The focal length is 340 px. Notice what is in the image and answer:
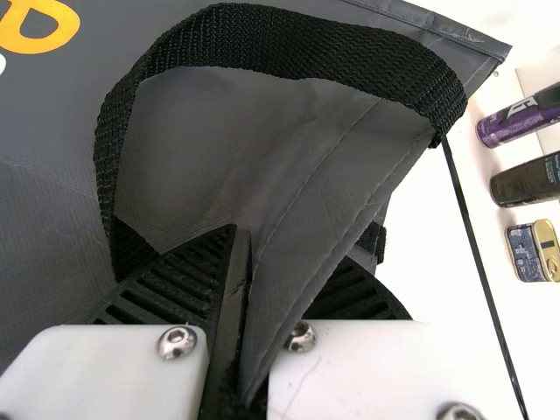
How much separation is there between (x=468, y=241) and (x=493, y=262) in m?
0.06

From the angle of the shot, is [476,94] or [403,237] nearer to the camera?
[403,237]

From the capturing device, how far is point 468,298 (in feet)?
1.63

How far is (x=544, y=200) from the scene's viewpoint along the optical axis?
530mm

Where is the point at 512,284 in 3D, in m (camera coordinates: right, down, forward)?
(0.378, 0.131, 0.550)

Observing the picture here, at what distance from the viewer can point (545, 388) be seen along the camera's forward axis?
1.720 ft

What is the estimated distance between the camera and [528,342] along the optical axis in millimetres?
535

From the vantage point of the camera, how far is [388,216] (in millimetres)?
463

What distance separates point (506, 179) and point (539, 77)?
29.5 centimetres

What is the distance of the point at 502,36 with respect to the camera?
599 millimetres

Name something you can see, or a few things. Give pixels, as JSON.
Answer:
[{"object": "black handle", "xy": [263, 37]}]

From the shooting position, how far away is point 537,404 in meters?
0.51

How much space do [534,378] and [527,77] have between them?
0.58 metres

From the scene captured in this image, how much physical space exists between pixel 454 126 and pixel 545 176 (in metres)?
0.15

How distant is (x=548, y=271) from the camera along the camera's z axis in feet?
1.72

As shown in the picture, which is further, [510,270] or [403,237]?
[510,270]

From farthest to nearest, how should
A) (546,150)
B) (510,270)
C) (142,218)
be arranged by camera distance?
(546,150)
(510,270)
(142,218)

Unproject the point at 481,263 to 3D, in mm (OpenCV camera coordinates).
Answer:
(314, 92, 528)
